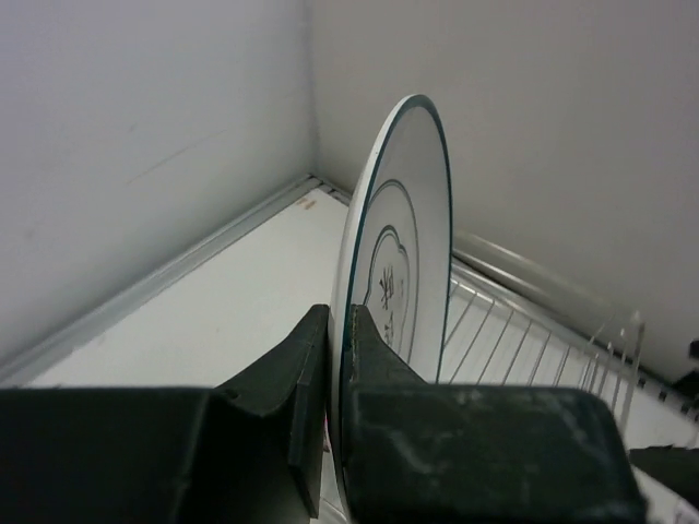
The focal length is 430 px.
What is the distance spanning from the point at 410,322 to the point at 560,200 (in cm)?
43.8

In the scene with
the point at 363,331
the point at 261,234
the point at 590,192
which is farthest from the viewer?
the point at 261,234

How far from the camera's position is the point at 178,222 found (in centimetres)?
68.4

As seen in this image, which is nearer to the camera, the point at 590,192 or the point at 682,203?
the point at 682,203

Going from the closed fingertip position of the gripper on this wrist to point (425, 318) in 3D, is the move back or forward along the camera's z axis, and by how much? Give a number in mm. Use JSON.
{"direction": "forward", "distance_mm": 111}

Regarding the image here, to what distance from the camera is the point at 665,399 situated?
0.599 metres

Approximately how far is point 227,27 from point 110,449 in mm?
667

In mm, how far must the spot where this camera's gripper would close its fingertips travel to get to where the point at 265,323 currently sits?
487

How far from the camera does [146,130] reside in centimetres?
56.7

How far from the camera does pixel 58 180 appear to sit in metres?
0.511

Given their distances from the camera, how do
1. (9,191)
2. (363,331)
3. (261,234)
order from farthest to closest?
(261,234) > (9,191) > (363,331)

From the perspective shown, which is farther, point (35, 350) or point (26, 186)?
point (35, 350)

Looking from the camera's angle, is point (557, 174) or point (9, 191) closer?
point (9, 191)

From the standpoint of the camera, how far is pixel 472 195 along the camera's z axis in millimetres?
677

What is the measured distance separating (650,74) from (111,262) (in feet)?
2.355

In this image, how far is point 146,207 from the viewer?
0.625 m

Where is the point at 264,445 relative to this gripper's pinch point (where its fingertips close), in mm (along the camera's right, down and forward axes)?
(-5, 6, -97)

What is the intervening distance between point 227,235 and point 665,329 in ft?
2.245

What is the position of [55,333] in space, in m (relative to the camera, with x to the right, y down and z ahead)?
(-0.421, 0.093, 0.598)

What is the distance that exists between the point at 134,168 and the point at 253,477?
61.9 centimetres

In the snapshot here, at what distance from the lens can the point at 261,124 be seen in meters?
0.718

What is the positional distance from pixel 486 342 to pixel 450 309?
0.239 feet

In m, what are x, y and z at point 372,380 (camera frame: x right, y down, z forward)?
(0.004, 0.022, 0.082)

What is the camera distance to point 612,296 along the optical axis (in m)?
0.616

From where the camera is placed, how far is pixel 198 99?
603 millimetres

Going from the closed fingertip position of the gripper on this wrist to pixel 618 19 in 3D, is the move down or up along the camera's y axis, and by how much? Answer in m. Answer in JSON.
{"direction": "up", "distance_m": 0.272}

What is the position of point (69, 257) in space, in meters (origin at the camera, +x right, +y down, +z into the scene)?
(-0.382, -0.014, 0.570)
